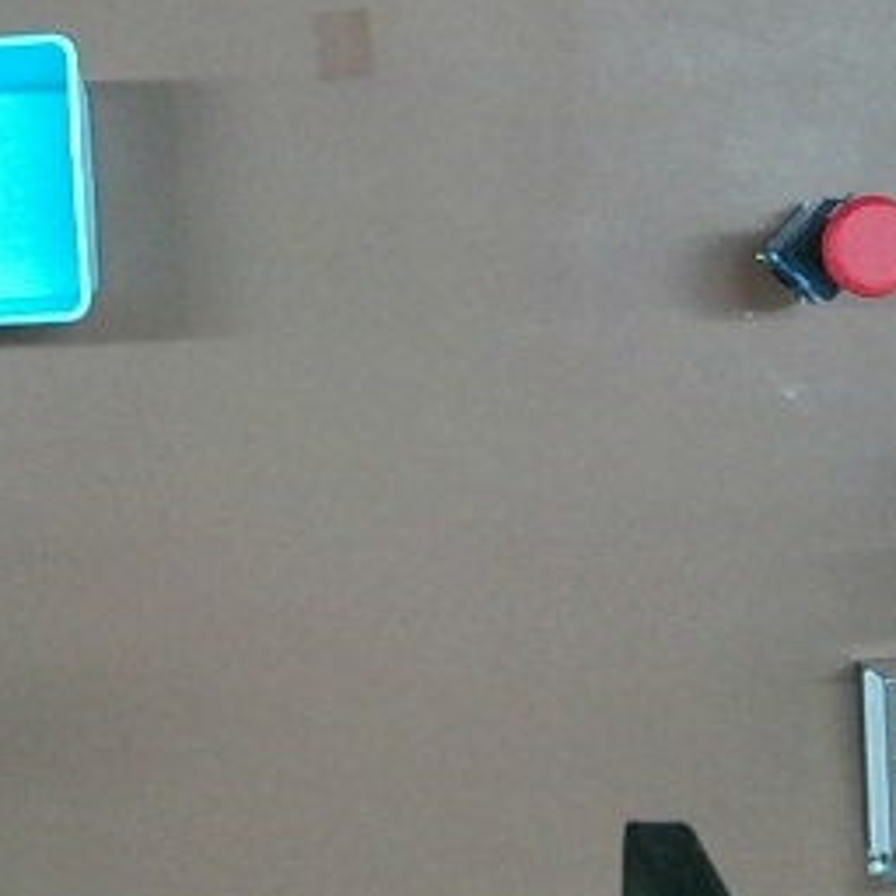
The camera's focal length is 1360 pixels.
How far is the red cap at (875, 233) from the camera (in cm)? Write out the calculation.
True size: about 3.7 cm
Endpoints: (875, 197), (875, 295)
Apparent size = 295 - 197 = 98 px
Distance from the camera = focal length * true size / apparent size = 1360 * 3.7 / 98 = 51.3 cm
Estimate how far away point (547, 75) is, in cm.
58.5
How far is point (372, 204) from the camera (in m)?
0.586
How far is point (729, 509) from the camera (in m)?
0.595
